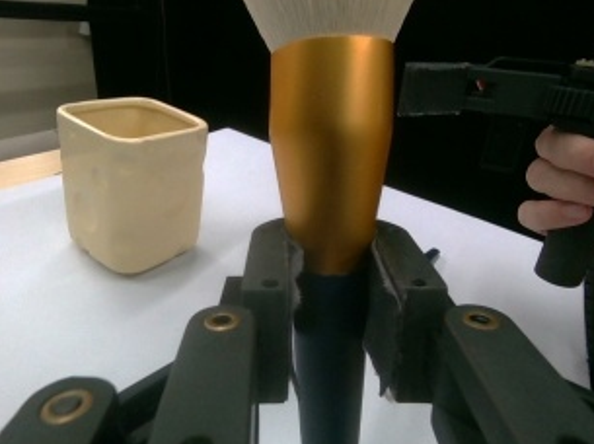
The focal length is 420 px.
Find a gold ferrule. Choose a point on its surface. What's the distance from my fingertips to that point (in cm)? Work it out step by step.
Where the fingertips would meet: pixel (322, 256), depth ~ 11.4 cm
Gold ferrule: pixel (330, 106), depth ~ 7.1 cm
Ahead = object depth - fingertip depth = 7.1 - 11.4 = -4.3 cm
Right of the fingertips ~ -0.2 cm
Down from the fingertips ~ -2.8 cm
Total distance = sqrt(ahead**2 + right**2 + down**2) = sqrt((-4.3)**2 + (-0.2)**2 + (-2.8)**2) = 5.1 cm
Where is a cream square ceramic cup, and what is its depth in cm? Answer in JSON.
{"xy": [133, 143], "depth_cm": 25.8}
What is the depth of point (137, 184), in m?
0.272
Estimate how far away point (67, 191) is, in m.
0.302
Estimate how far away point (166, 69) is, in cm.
132.4
